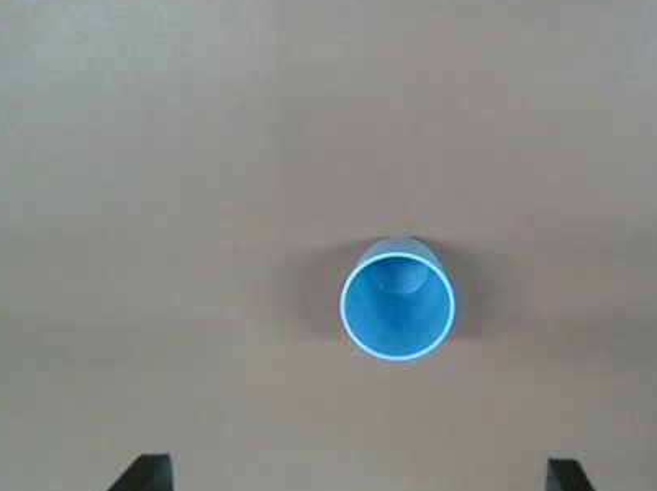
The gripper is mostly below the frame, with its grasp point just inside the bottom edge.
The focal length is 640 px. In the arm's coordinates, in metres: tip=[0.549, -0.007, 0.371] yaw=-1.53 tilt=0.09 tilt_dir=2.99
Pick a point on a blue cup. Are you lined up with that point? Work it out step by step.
Blue cup: pixel (397, 293)
Going straight down, the gripper lands at: (394, 242)
Offset right in the picture ≈ -0.001 m
Offset up in the picture ≈ -0.059 m
Picture right, in the arm's axes = (cos(yaw), sin(yaw)) = (cos(-1.53), sin(-1.53)) = (0.041, -0.999)
Picture up, in the arm's axes = (-sin(yaw), cos(yaw)) = (0.999, 0.041)
Move = offset right × picture right + offset up × picture up = -0.001 × (0.041, -0.999) + (-0.059) × (0.999, 0.041) = (-0.059, -0.001) m
Target = tip + move = (0.549, -0.007) + (-0.059, -0.001) = (0.490, -0.008) m
Length of the move = √((-0.059)² + (-0.001)²) = 0.059 m
Lined up (within 0.02 m)? 0.059 ≥ 0.02, so no
